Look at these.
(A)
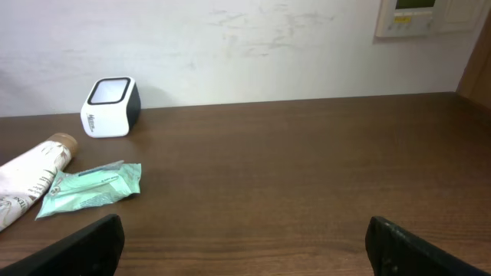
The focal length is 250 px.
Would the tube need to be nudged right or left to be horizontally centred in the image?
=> right
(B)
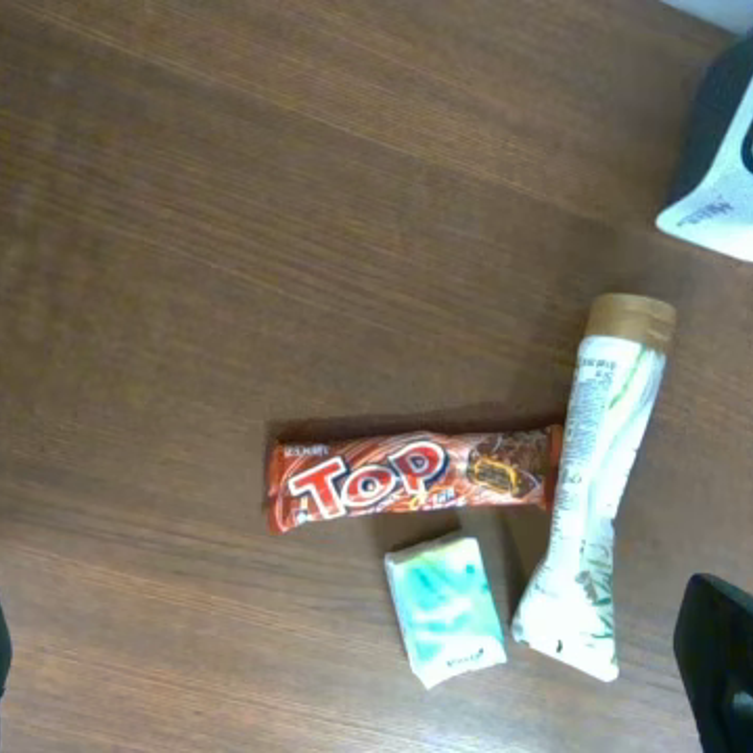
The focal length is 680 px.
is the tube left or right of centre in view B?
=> right
